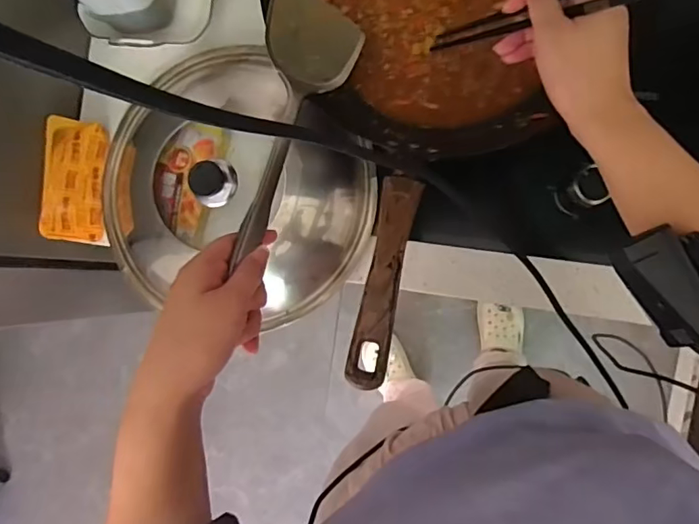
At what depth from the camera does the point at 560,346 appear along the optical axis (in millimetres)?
1275

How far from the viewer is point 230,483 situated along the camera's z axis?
4.809ft

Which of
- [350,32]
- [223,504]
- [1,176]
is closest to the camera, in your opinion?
[350,32]

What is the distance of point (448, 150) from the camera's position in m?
0.465

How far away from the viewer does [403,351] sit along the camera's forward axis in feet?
4.600

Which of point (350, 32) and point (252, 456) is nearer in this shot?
point (350, 32)

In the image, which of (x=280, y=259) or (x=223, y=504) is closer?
(x=280, y=259)

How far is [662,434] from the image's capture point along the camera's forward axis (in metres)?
0.410

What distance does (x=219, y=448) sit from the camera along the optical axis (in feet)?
5.035

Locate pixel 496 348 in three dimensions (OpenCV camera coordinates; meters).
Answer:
(0.365, 0.214, 1.288)

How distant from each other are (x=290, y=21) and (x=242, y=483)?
52.96 inches

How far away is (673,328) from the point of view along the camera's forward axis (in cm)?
30.1

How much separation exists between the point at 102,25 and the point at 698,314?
698 millimetres

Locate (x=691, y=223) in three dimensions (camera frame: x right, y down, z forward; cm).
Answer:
(20.4, -2.3, 30.9)

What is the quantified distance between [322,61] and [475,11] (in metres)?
0.167

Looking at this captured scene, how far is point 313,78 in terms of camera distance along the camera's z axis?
46.7 centimetres

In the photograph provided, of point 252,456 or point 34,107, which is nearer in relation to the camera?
point 34,107

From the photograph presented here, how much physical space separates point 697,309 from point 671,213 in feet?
0.202

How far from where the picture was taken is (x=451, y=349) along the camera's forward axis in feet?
4.449

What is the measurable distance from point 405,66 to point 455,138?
0.315 ft

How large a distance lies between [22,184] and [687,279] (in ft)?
2.854

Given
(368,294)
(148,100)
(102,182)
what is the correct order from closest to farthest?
(148,100) → (368,294) → (102,182)

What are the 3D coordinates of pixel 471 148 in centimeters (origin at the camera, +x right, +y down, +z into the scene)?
(10.9, -10.1, 46.5)
